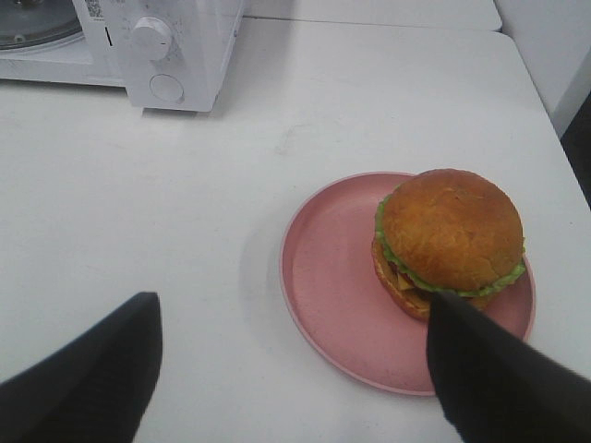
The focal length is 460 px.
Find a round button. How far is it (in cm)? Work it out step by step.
Position in the image: (150, 32)
Opposite edges: (142, 56), (160, 20)
Size in the image = √((160 − 142)² + (56 − 20)²) = 40 px
Real size ≈ 3.9 cm
Distance from the camera = focal length × real size ÷ size in the image = 460 × 3.9 ÷ 40 = 44.9 cm
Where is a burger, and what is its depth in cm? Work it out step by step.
Position in the image: (450, 231)
Opposite edges: (372, 255), (522, 227)
Size in the image = √((522 − 372)² + (255 − 227)²) = 153 px
Real size ≈ 11.7 cm
Distance from the camera = focal length × real size ÷ size in the image = 460 × 11.7 ÷ 153 = 35.2 cm
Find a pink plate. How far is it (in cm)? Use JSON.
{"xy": [342, 308], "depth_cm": 38.4}
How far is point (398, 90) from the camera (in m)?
0.586
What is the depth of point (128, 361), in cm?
9.6
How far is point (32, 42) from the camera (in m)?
0.522
